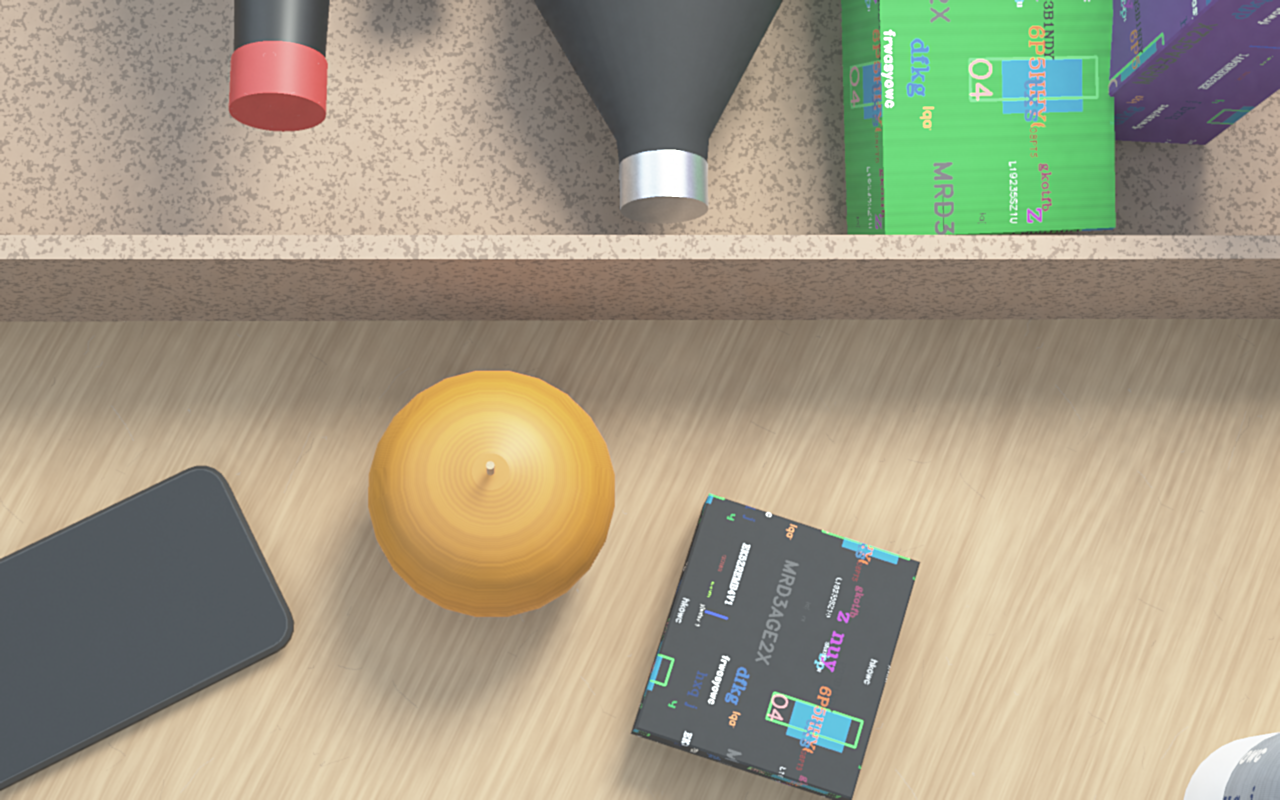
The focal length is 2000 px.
From the lens, the box @ (776, 648) is about 66.6cm away.
From the lens, the spot at pixel (124, 728) is about 67.1cm away.
From the lens, the spot at pixel (520, 227) is about 71.9cm away.
From the lens, the spot at pixel (90, 419) is about 69.7cm away.
From the lens, the spot at pixel (745, 283) is about 67.4cm away.
From the lens, the spot at pixel (496, 497) is about 62.4cm away.
The spot at pixel (479, 225) has a depth from the camera of 71.8cm.
distance from the box @ (776, 648) to the spot at pixel (124, 728) is roughly 22.1cm
